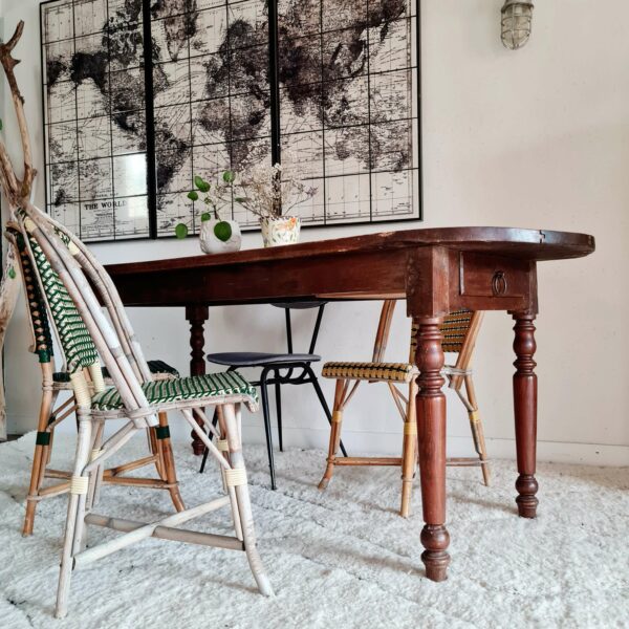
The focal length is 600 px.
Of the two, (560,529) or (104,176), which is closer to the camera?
(560,529)

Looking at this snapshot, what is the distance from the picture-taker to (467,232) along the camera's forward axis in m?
1.38

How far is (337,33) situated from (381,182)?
77cm

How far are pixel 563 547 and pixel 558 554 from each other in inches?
2.1

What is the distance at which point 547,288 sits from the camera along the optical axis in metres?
2.64

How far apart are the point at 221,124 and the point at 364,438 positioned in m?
1.77

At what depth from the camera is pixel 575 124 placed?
2.58 m

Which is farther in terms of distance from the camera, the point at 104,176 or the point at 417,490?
the point at 104,176

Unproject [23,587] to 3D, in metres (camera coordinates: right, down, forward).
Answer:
(-0.69, 0.65, 1.43)

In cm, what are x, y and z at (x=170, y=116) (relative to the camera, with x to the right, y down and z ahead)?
(-78, -107, 327)

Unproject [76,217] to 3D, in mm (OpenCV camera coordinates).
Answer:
(-1396, -568, 3521)

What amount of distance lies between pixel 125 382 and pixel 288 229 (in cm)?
97

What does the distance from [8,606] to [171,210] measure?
90.3 inches

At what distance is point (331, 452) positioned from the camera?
223 cm

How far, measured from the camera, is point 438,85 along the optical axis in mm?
2779

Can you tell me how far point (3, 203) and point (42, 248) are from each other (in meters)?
2.75

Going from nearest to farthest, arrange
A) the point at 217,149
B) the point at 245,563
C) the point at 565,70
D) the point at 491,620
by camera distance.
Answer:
the point at 491,620, the point at 245,563, the point at 565,70, the point at 217,149

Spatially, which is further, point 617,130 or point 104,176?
point 104,176

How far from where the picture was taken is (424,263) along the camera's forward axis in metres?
1.42

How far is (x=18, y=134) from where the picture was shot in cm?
362

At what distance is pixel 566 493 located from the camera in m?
2.12

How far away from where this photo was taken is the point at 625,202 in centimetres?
251

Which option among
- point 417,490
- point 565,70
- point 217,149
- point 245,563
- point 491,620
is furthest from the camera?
point 217,149
